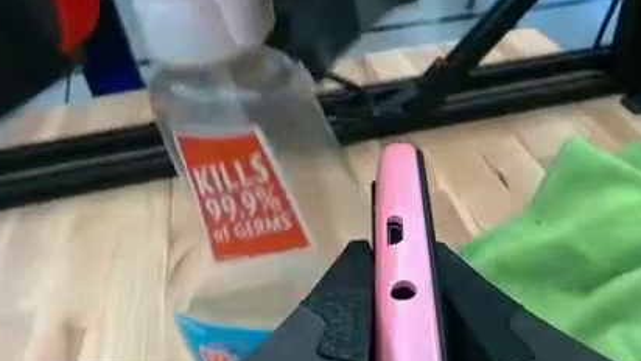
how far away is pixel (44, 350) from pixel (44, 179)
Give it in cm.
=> roughly 17.7 centimeters
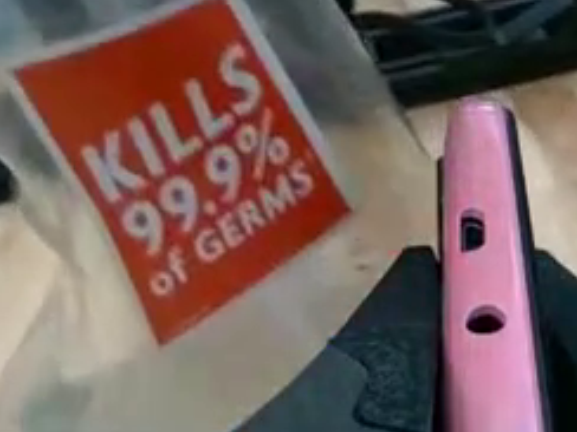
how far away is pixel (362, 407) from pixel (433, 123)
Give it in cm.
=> roughly 33.9 centimeters
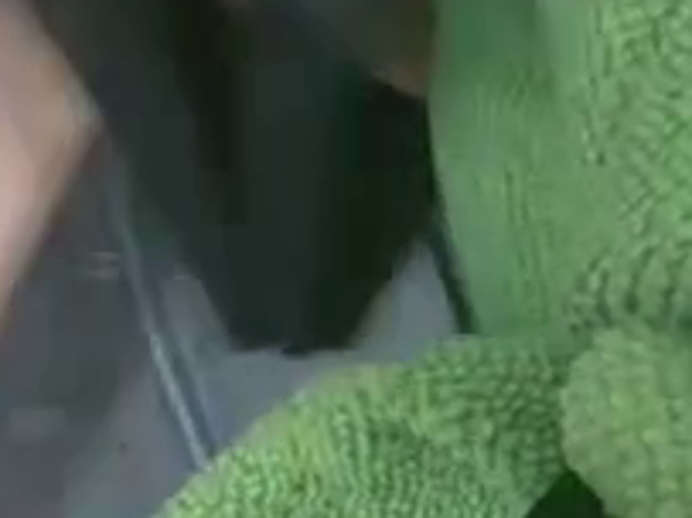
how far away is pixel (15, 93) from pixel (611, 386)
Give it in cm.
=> roughly 10.6 centimeters
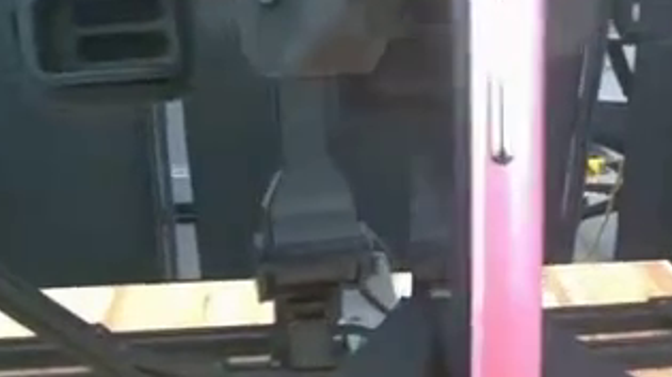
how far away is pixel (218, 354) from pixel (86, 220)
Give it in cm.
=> roughly 76.8 centimeters
